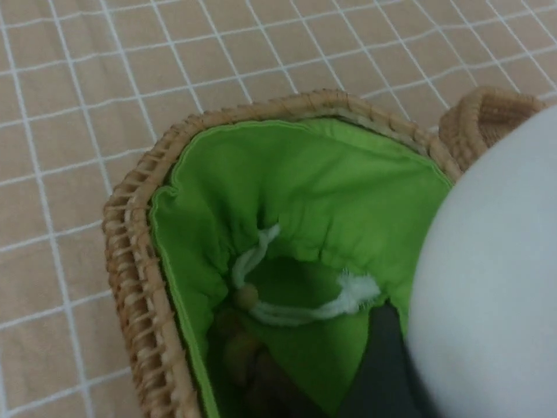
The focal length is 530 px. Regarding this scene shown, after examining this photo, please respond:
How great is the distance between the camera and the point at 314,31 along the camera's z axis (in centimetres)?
49.5

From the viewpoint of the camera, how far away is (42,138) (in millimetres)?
401

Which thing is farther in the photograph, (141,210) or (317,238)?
(317,238)

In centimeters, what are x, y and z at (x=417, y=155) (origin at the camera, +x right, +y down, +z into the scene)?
(7.2, -2.8, 27.1)

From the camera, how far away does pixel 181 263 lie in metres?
0.256

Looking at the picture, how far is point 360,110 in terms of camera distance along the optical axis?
0.280 m

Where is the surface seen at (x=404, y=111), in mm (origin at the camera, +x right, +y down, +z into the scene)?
(109, -85, 454)

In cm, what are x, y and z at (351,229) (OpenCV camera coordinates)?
(4.1, 1.2, 29.7)

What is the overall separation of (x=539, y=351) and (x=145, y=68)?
424mm

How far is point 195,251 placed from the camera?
0.273 meters

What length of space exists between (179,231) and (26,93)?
9.67 inches

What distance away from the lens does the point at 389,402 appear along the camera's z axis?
3.09 inches

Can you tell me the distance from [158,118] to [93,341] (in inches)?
7.11

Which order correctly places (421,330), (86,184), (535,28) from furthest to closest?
(535,28)
(86,184)
(421,330)

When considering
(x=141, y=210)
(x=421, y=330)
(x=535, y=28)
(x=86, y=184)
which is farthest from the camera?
(x=535, y=28)

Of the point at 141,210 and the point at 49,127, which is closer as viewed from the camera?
the point at 141,210

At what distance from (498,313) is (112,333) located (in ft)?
0.934

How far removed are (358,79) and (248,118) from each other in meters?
0.231

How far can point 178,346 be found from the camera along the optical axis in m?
0.199

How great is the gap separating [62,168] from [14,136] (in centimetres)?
4.5

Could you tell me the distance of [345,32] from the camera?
500 millimetres

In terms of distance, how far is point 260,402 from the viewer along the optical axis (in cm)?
25.8

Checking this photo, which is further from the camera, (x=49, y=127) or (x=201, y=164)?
(x=49, y=127)
